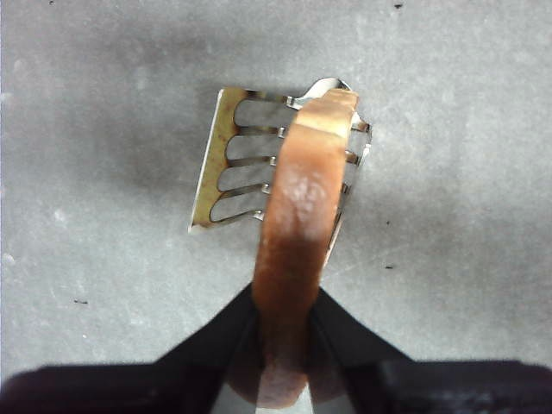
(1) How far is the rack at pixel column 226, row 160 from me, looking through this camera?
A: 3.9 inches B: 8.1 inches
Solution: B: 8.1 inches
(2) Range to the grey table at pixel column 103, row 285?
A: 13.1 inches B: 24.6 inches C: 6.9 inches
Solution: A: 13.1 inches
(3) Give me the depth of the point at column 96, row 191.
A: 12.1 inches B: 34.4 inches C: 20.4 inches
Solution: A: 12.1 inches
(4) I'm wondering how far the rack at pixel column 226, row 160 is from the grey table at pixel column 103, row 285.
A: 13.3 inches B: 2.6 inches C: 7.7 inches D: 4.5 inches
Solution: C: 7.7 inches
